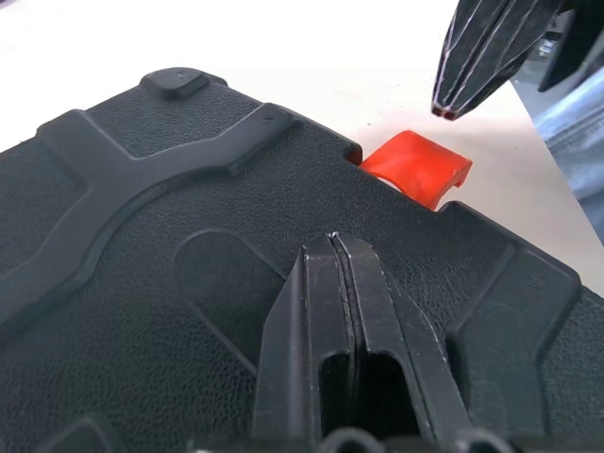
In this image, the depth of the latch at x=415, y=170 is roughly 13cm.
From where the picture was taken, the lid at x=190, y=217 is about 11cm away.
From the lens, pixel x=391, y=395 is about 6cm away.
Comparing pixel x=472, y=404 with pixel x=440, y=154, the nearer to the camera is pixel x=472, y=404.
From where the picture was taken, pixel x=470, y=216 is about 11cm away.
